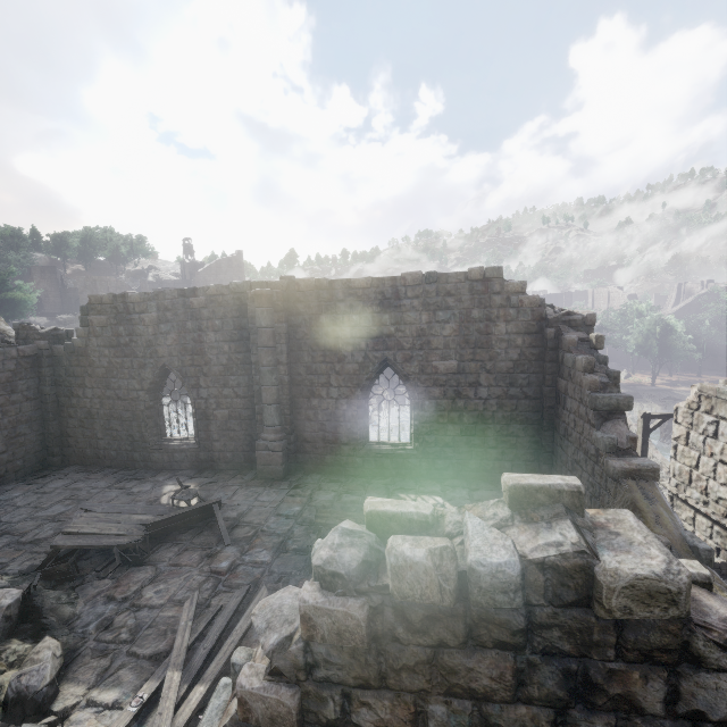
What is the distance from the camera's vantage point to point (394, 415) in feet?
118

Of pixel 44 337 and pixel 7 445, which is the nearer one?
pixel 7 445

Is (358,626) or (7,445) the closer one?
(358,626)

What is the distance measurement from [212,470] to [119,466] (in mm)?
4130

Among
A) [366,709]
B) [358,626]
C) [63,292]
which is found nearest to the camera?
[358,626]

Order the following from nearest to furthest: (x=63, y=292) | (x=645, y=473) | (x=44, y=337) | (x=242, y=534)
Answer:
(x=645, y=473), (x=242, y=534), (x=44, y=337), (x=63, y=292)

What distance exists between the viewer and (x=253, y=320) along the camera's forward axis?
1241cm

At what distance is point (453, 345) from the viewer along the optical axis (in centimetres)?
1180

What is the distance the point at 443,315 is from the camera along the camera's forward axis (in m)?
11.7

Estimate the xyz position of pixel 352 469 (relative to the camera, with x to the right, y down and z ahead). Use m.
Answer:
(-0.39, 3.79, 12.97)

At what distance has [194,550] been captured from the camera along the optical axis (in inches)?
357

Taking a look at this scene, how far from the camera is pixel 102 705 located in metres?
5.48

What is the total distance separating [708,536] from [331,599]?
13.9 meters

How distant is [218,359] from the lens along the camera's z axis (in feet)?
43.4

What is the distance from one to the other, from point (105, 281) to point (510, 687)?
85469 mm

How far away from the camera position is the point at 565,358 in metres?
10.3

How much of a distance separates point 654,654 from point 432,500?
8849 mm

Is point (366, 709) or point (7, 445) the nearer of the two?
point (366, 709)

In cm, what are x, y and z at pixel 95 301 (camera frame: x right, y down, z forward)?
(-1006, -233, 1367)

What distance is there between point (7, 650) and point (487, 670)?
804 centimetres

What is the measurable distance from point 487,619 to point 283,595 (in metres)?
1.80

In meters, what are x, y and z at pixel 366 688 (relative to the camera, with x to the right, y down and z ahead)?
(0.02, 2.55, 2.85)

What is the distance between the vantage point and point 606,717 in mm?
2582
